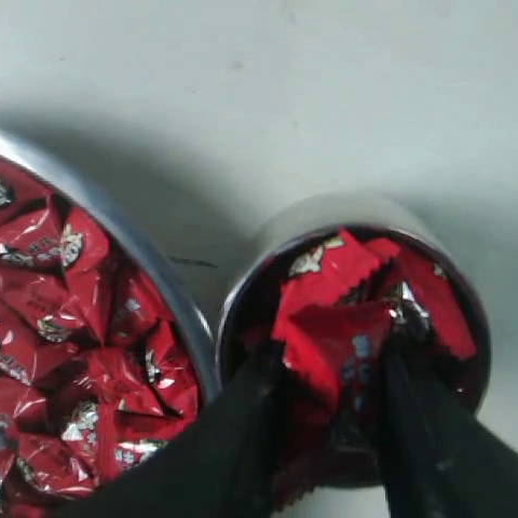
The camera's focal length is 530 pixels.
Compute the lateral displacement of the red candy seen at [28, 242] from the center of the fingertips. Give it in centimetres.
Around 10.1 centimeters left.
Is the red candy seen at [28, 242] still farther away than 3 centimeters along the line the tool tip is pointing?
yes
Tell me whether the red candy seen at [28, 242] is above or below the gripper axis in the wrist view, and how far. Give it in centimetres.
Roughly 0.8 centimeters up.
